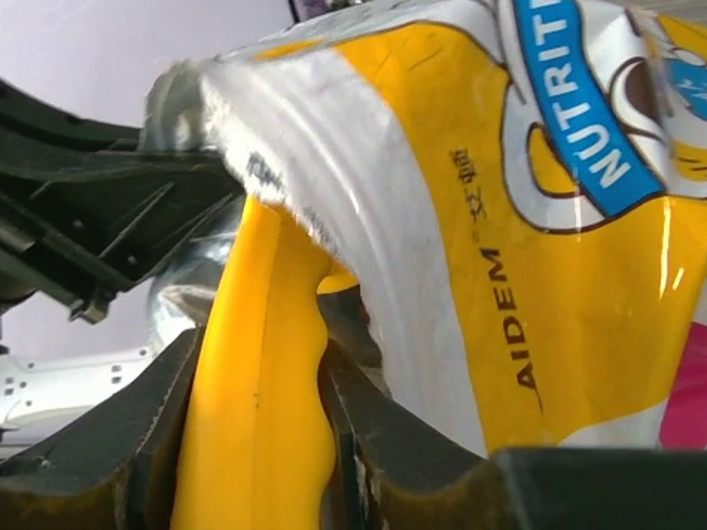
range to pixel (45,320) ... 0.758 m
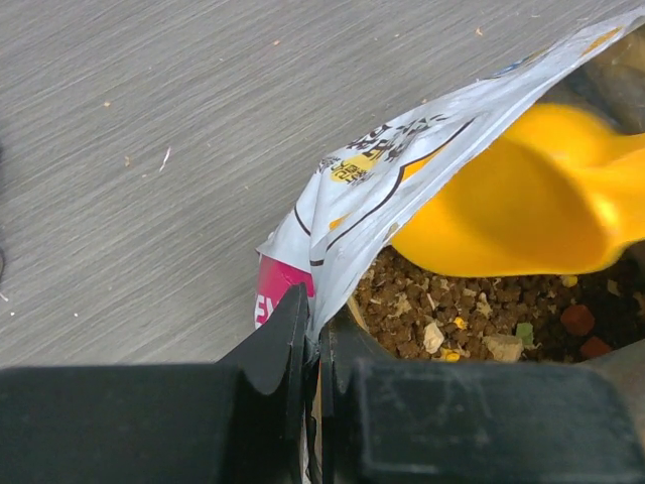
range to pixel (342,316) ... 0.111 m
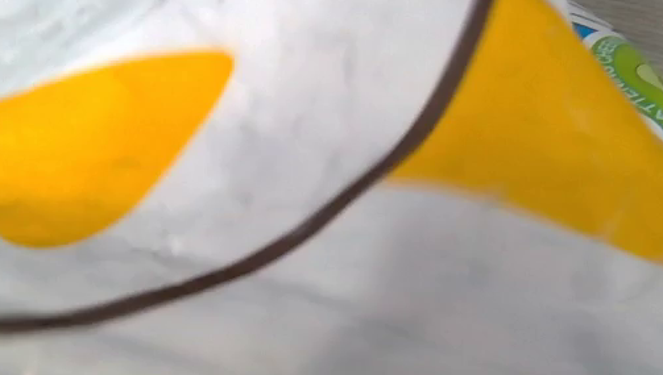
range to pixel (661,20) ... 0.252 m
